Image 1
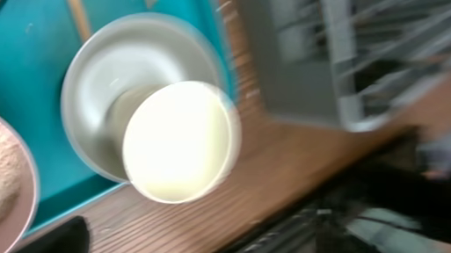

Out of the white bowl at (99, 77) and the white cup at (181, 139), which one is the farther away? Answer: The white bowl
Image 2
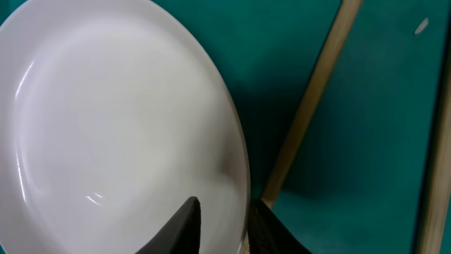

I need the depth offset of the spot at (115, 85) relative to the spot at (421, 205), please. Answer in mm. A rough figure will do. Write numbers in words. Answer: Thirty-two millimetres
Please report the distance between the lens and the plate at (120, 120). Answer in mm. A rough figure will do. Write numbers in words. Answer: One hundred twenty-nine millimetres
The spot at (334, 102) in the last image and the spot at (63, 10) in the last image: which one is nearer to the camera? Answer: The spot at (334, 102) in the last image
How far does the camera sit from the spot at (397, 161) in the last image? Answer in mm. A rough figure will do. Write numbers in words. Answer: Ninety-seven millimetres
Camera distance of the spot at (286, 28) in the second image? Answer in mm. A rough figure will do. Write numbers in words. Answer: One hundred five millimetres
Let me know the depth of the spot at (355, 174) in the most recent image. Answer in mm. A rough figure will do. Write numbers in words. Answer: One hundred two millimetres
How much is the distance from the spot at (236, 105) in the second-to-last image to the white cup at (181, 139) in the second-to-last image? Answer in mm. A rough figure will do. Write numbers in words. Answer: One hundred twenty-nine millimetres
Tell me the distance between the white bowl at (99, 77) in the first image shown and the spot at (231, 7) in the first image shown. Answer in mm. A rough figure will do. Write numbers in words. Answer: One hundred forty-three millimetres
